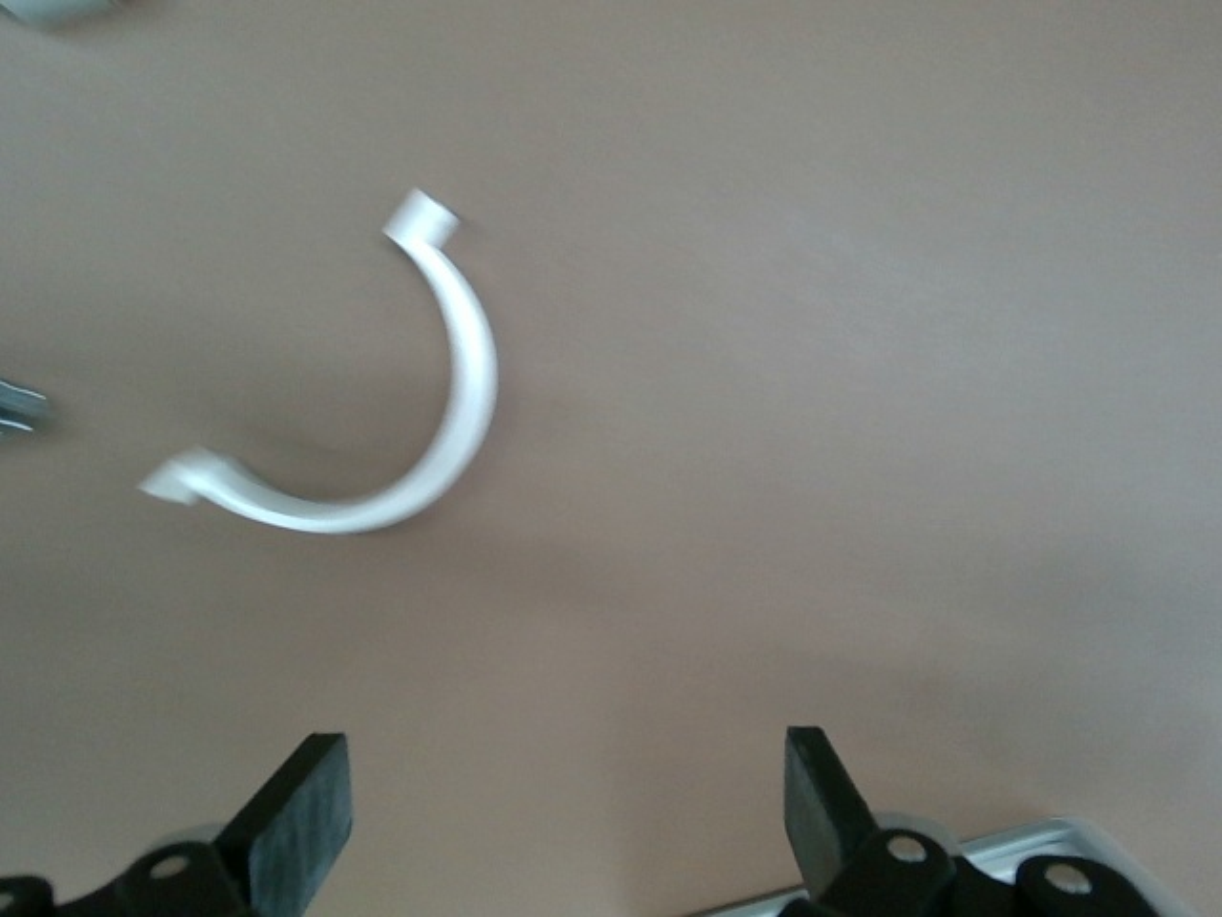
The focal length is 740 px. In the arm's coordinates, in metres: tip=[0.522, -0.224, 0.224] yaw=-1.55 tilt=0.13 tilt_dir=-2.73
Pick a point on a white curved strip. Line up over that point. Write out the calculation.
White curved strip: at (193, 476)
Going straight down, the gripper lands at: (574, 493)
Gap right in the image ≈ -0.185 m
Gap up in the image ≈ 0.020 m
Image right, in the arm's axes = (cos(yaw), sin(yaw)) = (cos(-1.55), sin(-1.55)) = (0.021, -1.000)
Image up, in the arm's axes = (-sin(yaw), cos(yaw)) = (1.000, 0.021)
Move = gap right × image right + gap up × image up = -0.185 × (0.021, -1.000) + 0.020 × (1.000, 0.021) = (0.016, 0.185) m
Goal = tip + move = (0.522, -0.224) + (0.016, 0.185) = (0.538, -0.039) m
Distance to move = √(0.016² + 0.185²) = 0.186 m
Lined up before the move (within 0.02 m)? 0.186 ≥ 0.02, so no
